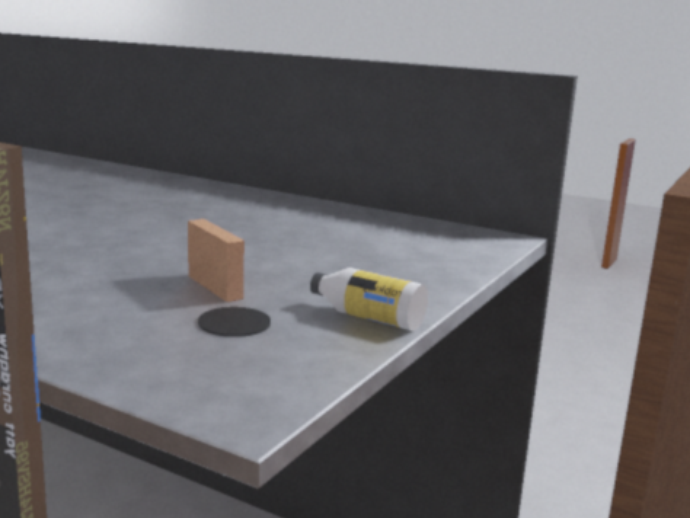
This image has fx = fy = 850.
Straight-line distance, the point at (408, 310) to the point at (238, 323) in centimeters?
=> 21.3
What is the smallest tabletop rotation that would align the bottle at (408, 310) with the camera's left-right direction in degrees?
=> 29
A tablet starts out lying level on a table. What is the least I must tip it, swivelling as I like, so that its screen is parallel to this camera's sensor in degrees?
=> 72
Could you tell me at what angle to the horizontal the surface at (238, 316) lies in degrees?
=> 0
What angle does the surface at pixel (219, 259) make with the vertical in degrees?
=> 0
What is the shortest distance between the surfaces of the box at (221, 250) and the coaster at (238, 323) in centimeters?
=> 2.6
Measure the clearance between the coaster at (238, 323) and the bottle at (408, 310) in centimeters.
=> 7.3
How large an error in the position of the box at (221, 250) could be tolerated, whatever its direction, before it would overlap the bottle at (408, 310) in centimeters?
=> 9.2
